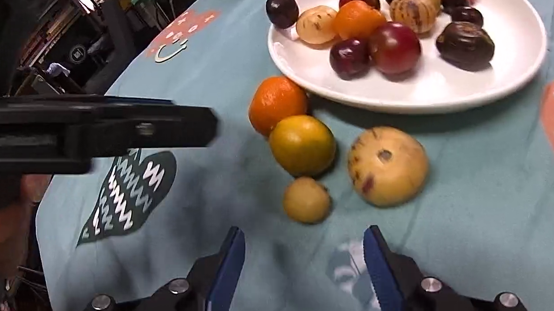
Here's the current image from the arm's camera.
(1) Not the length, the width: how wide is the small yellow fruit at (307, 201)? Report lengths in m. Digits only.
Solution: 0.028
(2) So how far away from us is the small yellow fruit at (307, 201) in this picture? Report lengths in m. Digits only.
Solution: 0.152
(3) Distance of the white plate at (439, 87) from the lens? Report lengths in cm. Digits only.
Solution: 17.6
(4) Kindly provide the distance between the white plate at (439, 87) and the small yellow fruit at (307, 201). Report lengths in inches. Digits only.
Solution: 4.8
